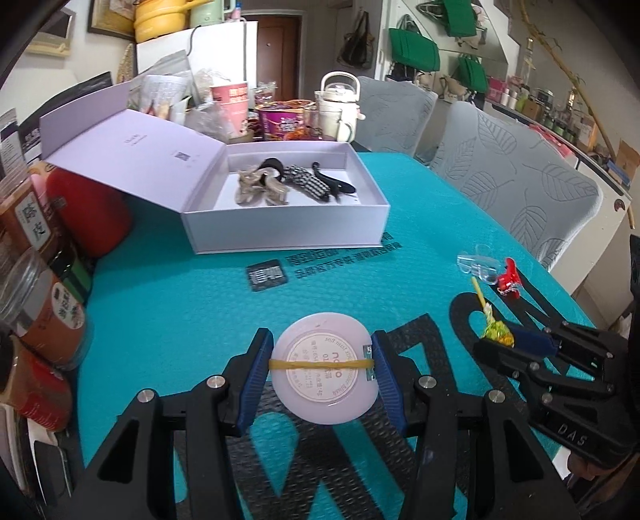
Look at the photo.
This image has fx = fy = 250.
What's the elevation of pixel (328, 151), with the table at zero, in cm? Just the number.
3.7
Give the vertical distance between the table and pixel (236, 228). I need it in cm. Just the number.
3.1
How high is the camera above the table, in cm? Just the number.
18.5
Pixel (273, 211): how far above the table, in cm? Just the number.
5.0
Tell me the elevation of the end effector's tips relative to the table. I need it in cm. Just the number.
6.6
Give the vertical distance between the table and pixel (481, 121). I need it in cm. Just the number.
14.6
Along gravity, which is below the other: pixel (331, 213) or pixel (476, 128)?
pixel (331, 213)
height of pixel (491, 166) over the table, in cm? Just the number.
5.6
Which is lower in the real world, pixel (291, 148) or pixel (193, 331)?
pixel (193, 331)
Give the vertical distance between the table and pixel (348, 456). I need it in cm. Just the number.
0.0
